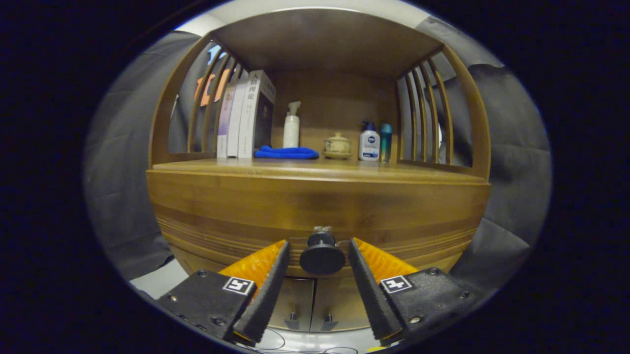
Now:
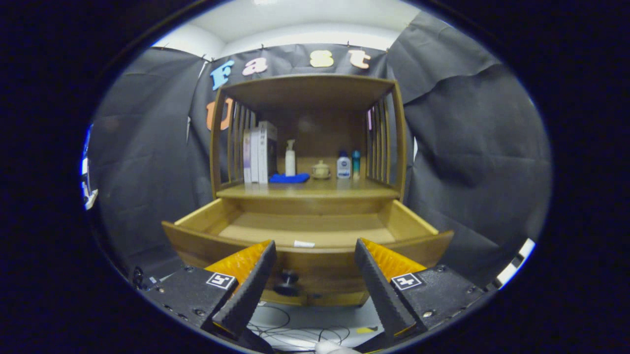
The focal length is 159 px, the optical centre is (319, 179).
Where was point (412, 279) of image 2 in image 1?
on the gripper
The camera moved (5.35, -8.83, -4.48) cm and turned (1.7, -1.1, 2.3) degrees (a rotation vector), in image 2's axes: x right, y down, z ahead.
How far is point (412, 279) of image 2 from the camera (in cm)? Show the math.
Same point in image 1: it moves with the camera, so can't triangulate
Depth ≈ 6.0 cm
